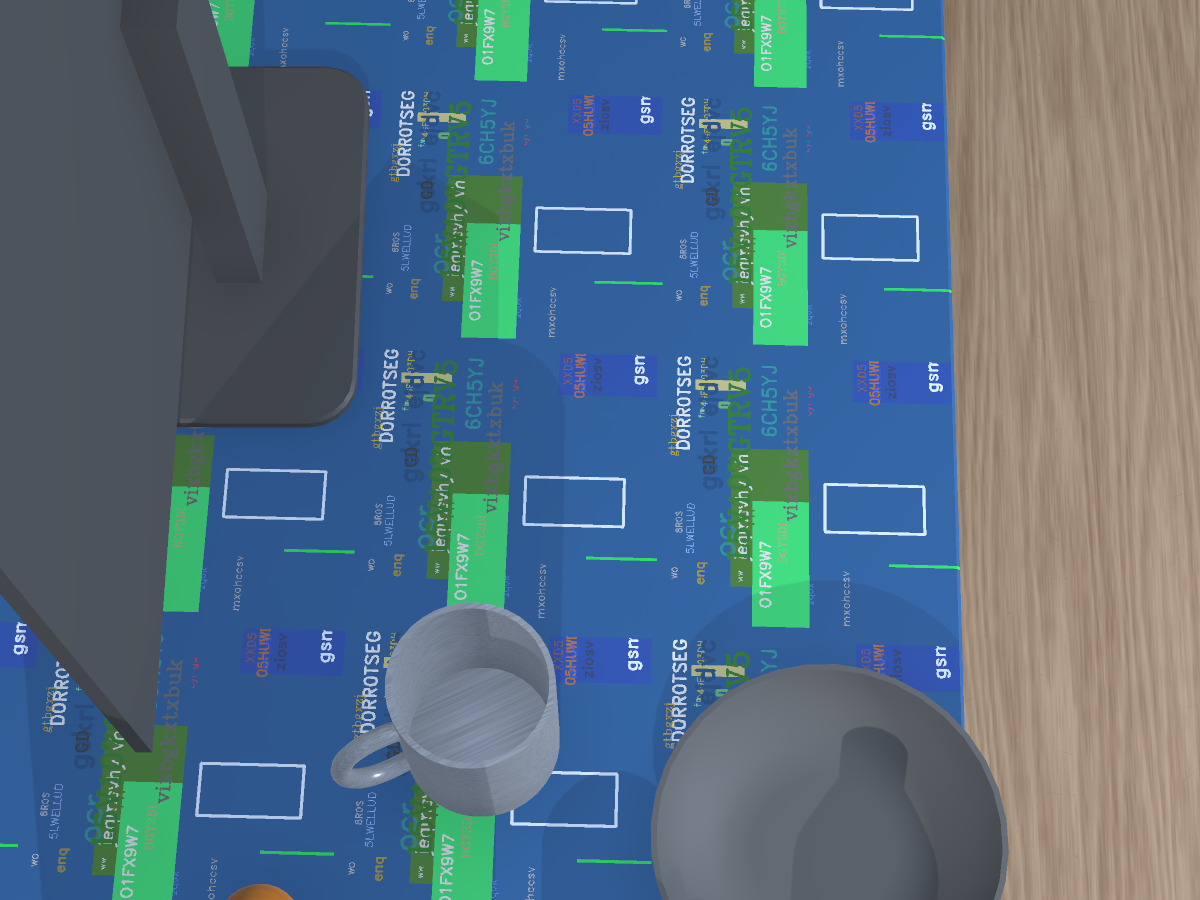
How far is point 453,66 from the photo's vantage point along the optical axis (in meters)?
1.32

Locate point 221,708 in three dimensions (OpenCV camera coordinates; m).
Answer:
(-0.197, 0.135, 1.188)

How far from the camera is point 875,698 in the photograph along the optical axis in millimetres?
1163

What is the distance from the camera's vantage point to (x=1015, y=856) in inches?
73.64

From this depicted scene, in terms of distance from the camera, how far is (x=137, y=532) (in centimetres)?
105.8

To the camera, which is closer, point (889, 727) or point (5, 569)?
point (5, 569)

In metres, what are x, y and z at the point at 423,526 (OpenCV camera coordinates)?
(-0.095, 0.041, 1.222)

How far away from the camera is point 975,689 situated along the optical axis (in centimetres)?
192.0

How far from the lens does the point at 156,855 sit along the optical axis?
1.16 m

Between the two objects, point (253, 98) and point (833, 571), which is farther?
point (253, 98)

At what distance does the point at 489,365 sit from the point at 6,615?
0.29 metres

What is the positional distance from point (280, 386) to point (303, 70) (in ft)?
0.64

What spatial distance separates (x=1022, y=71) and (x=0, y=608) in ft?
4.07

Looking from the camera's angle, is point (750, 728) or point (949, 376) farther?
point (949, 376)

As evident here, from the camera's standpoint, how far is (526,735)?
1.18m

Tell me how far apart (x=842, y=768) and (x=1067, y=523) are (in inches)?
33.55

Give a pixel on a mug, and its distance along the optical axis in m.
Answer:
(465,712), 1.183 m

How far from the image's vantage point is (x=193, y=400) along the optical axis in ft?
4.06
